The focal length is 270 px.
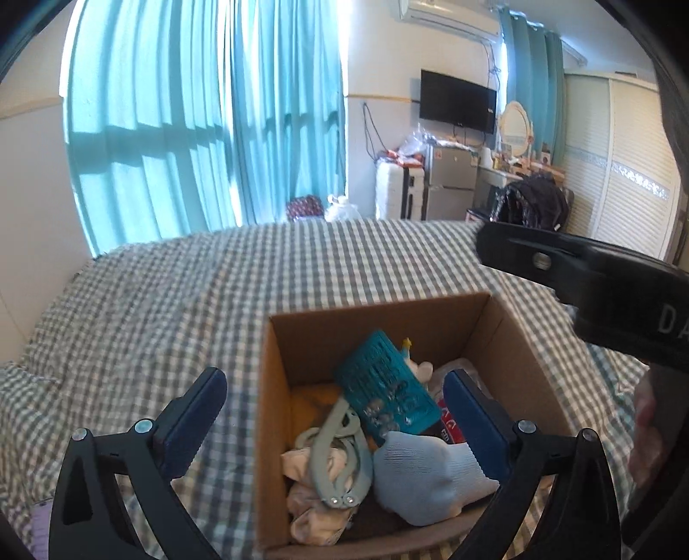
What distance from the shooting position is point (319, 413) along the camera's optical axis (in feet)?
0.822

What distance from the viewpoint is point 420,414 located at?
0.618ft

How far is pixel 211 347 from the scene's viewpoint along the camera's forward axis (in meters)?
0.309

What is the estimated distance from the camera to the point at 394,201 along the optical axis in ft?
5.514

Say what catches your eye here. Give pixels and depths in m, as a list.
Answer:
- pale blue sock [431, 474]: 0.140 m
- open cardboard box [513, 328]: 0.198 m
- teal blister pack [388, 388]: 0.211 m

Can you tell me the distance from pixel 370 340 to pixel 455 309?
0.088m

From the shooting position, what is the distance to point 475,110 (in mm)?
1546

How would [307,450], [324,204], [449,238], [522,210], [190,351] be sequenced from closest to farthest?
[307,450] → [190,351] → [449,238] → [522,210] → [324,204]

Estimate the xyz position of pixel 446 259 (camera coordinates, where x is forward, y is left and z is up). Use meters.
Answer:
(0.432, -0.197, 0.062)

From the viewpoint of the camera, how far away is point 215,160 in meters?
1.514

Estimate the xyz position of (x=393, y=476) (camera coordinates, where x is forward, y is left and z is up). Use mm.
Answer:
(154, -42, -129)

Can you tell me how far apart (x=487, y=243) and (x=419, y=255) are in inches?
14.59

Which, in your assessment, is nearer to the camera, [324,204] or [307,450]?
[307,450]

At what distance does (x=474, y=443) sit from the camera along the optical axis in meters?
0.076

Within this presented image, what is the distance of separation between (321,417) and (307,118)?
216.2 centimetres

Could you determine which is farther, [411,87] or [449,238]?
[411,87]

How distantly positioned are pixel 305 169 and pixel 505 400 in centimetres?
220.1

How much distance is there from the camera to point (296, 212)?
203.6 cm
